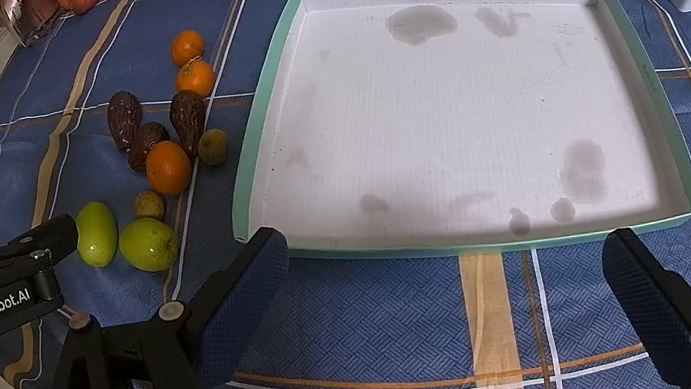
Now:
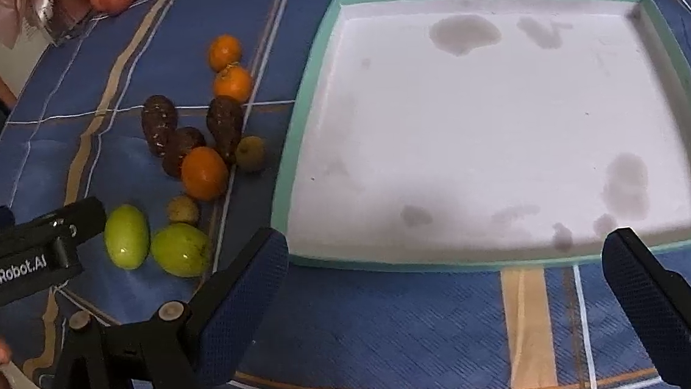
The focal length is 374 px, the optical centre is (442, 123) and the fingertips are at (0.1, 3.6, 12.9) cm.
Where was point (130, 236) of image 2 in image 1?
[99, 233]
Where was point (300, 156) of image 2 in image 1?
[260, 148]
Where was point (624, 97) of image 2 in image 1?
[580, 84]
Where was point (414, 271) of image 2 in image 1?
[374, 257]
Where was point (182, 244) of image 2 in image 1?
[148, 239]
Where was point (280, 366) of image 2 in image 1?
[250, 358]
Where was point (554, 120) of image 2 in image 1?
[510, 107]
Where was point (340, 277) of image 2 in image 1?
[302, 266]
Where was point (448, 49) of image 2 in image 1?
[406, 40]
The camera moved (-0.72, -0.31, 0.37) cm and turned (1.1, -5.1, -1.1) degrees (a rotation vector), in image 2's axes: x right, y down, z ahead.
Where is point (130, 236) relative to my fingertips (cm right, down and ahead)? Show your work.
Match in image 1: (99, 233)
Lens distortion: too large to triangulate
Depth ≈ 19.2 cm
Right of the camera ≈ -22.7 cm
Down from the camera ≈ 8.2 cm
From the fingertips = (right, down, depth) - fingertips = (-22.7, 8.2, 19.2) - (0.1, 3.6, 12.9) = (-22.8, 4.6, 6.3) cm
Between the fingers? no
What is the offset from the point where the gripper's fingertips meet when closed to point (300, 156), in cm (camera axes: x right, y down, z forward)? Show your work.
Match in image 1: (260, 148)
Lens distortion: too large to triangulate
Depth ≈ 23.7 cm
Right of the camera ≈ -9.5 cm
Down from the camera ≈ 2.2 cm
From the fingertips = (right, down, depth) - fingertips = (-9.5, 2.2, 23.7) - (0.1, 3.6, 12.9) = (-9.6, -1.4, 10.8) cm
Between the fingers? no
